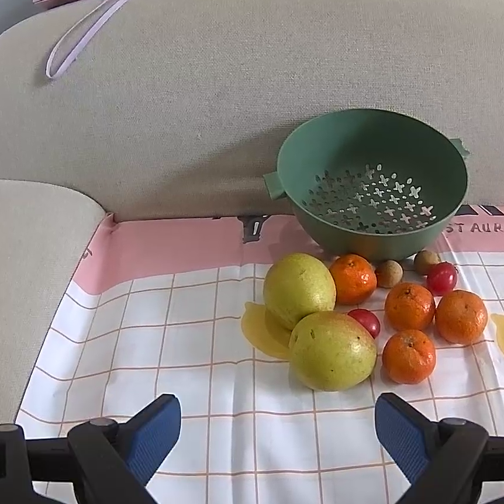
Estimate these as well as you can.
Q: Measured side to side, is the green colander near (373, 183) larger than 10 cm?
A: Yes.
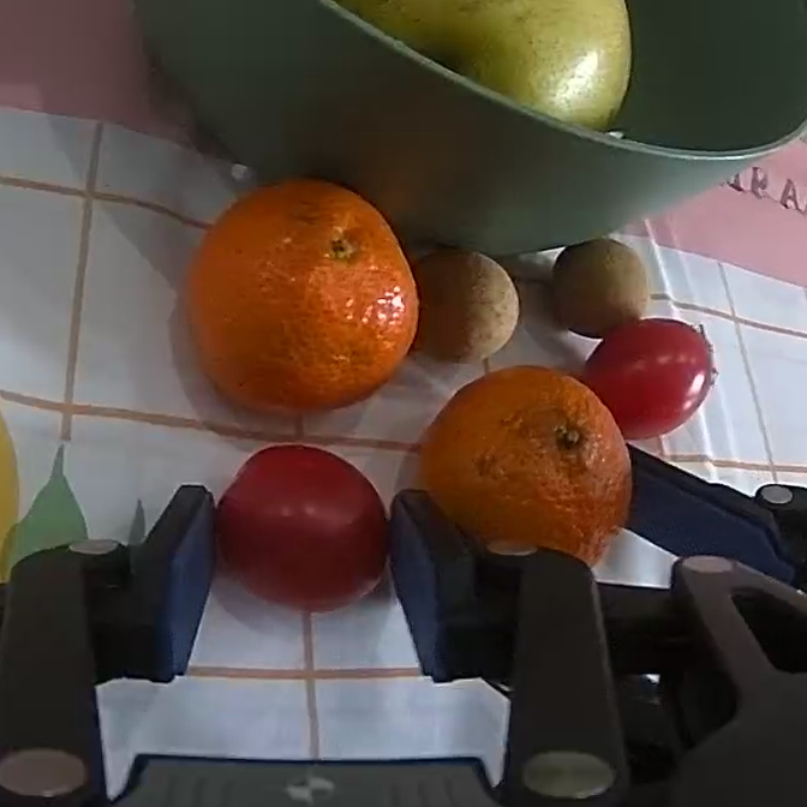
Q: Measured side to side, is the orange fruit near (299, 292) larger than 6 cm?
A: No.
